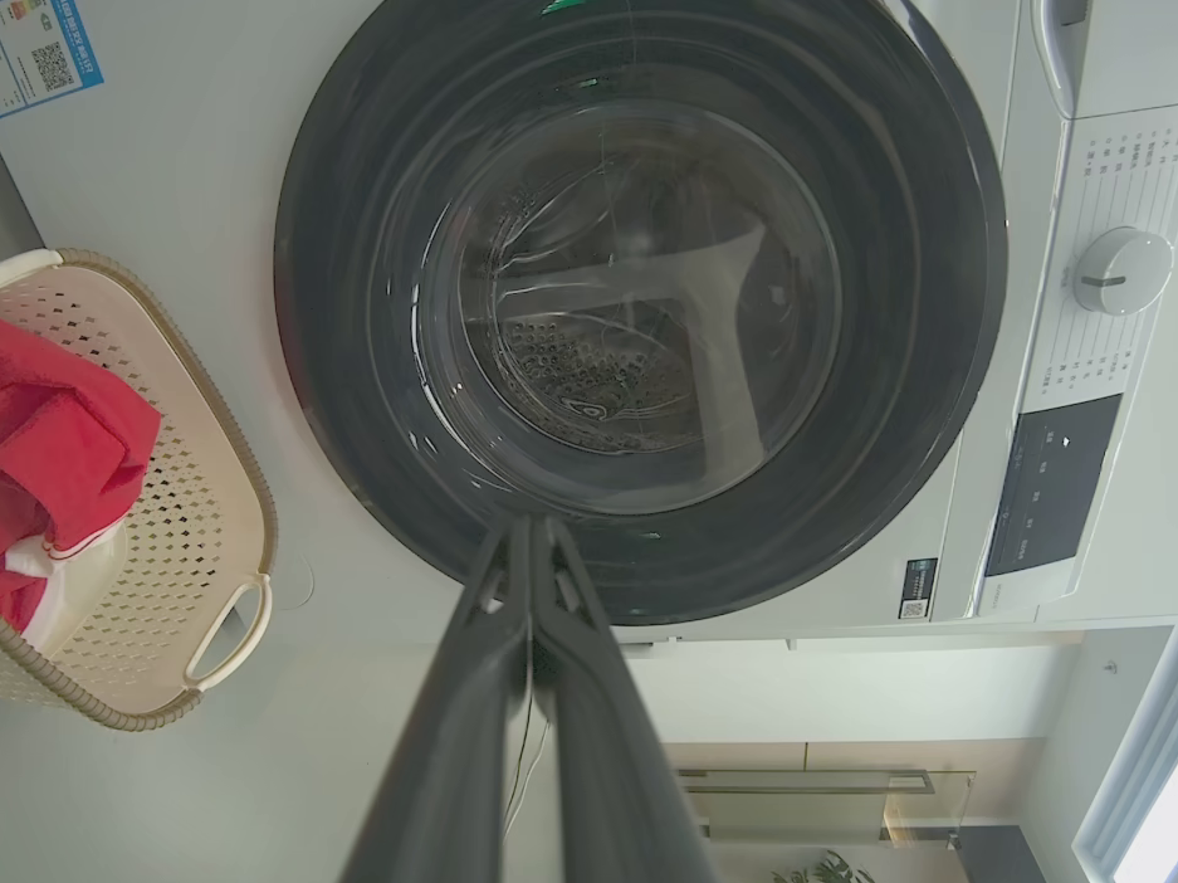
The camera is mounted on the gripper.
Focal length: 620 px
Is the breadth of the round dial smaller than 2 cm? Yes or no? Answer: no
